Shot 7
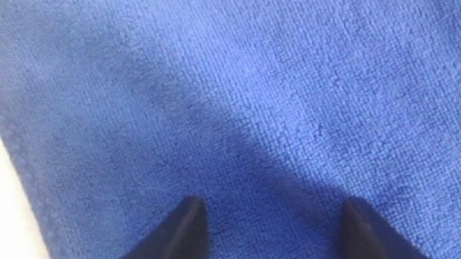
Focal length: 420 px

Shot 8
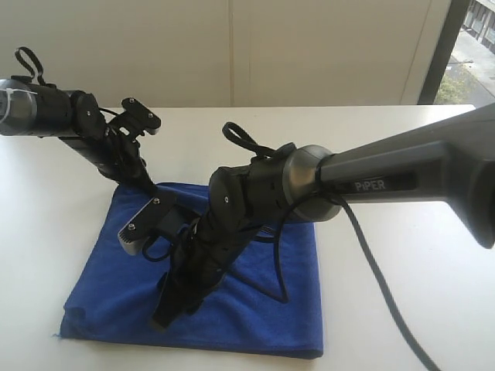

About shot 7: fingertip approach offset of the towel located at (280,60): 18 mm
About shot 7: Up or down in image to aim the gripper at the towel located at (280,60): up
